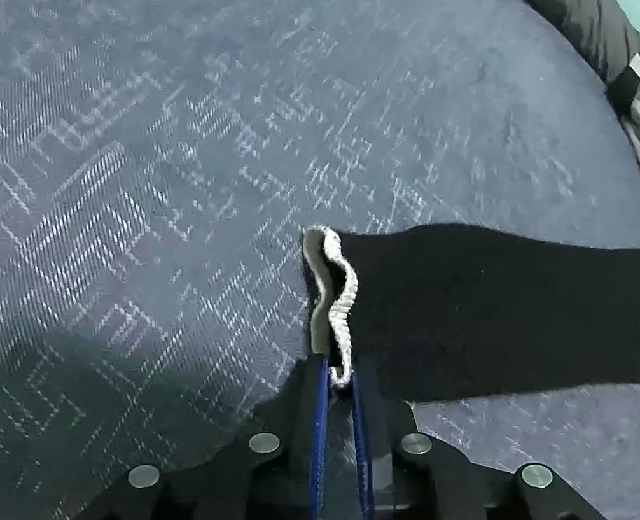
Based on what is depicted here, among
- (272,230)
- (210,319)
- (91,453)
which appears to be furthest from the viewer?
(272,230)

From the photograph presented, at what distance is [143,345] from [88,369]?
18 millimetres

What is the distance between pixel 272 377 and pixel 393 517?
0.212 feet

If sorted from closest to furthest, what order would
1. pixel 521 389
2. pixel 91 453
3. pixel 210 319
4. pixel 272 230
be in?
1. pixel 91 453
2. pixel 210 319
3. pixel 272 230
4. pixel 521 389

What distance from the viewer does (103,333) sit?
0.098 metres

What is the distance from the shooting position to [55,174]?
0.346 ft

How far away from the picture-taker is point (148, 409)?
0.096 metres

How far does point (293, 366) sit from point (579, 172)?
1.160ft

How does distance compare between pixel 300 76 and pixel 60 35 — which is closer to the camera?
pixel 60 35

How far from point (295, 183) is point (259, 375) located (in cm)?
7.4

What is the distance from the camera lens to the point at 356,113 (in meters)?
0.187

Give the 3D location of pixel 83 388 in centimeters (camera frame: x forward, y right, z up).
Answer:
(8.9, -6.5, -3.5)

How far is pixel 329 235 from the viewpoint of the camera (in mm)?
139

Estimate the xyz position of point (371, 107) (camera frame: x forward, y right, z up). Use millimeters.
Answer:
(195, 27, 81)

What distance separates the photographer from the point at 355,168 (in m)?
0.171

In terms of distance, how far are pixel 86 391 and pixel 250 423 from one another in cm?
4.9

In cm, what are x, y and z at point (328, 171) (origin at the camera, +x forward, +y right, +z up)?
(16.2, 0.3, 3.7)

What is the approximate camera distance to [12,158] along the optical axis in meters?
0.098

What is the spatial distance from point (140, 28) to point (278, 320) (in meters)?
0.146

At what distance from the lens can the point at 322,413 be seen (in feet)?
0.293

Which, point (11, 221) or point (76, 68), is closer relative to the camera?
point (11, 221)

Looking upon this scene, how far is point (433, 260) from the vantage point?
16.4 centimetres

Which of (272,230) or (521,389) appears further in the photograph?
(521,389)
